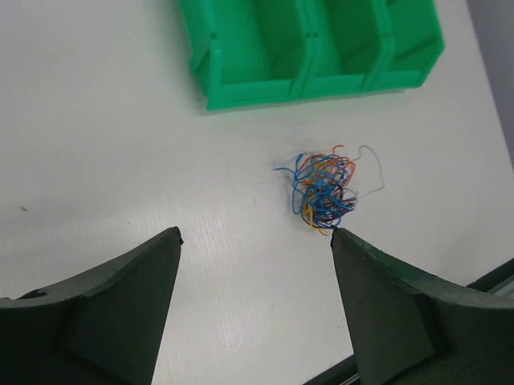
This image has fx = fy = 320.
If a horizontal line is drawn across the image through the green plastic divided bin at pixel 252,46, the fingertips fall below it.
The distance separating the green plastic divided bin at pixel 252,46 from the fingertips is 13 inches.
